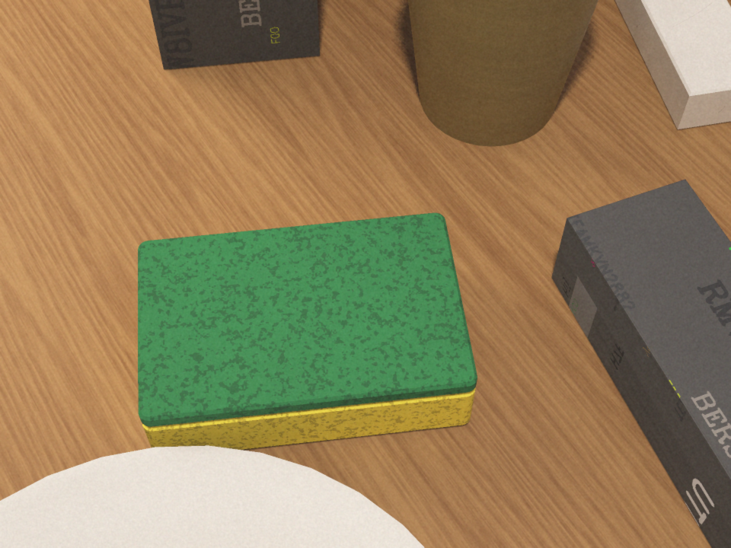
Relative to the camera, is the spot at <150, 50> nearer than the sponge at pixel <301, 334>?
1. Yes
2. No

2.

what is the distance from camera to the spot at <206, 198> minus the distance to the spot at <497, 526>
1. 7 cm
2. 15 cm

1.

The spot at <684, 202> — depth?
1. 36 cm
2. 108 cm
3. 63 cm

1.

